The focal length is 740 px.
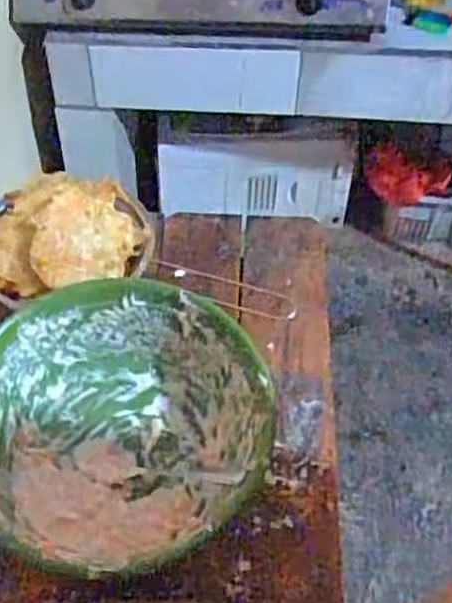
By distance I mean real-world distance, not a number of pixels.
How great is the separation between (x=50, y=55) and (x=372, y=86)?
635 millimetres

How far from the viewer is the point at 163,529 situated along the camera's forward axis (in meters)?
0.58

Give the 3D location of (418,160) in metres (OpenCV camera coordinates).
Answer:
(0.433, -0.321, 1.708)

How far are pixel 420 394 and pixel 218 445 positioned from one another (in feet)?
3.43

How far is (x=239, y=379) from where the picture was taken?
24.02 inches

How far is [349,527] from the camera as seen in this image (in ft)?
4.43

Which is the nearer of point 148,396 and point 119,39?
point 148,396

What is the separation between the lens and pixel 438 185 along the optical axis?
69.60 inches

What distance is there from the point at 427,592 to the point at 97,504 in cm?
90.8

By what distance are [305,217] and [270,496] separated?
1.26 metres

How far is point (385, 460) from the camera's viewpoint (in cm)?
145.1

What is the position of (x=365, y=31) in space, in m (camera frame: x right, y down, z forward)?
(0.257, -0.501, 1.371)

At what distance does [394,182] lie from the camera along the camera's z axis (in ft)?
5.77

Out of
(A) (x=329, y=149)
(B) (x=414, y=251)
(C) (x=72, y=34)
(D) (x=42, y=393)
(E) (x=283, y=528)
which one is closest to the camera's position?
(E) (x=283, y=528)

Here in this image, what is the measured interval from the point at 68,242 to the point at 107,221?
4.2cm

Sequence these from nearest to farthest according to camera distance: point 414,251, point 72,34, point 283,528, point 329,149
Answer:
point 283,528 < point 72,34 < point 329,149 < point 414,251

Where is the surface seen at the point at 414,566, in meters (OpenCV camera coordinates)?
(0.317, 0.449, 1.331)

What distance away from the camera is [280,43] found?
4.448 feet

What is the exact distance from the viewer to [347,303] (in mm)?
1684

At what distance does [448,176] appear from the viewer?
5.749 feet

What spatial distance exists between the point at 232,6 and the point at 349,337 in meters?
0.73

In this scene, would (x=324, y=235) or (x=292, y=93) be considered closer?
(x=292, y=93)

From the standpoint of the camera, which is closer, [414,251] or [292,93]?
[292,93]
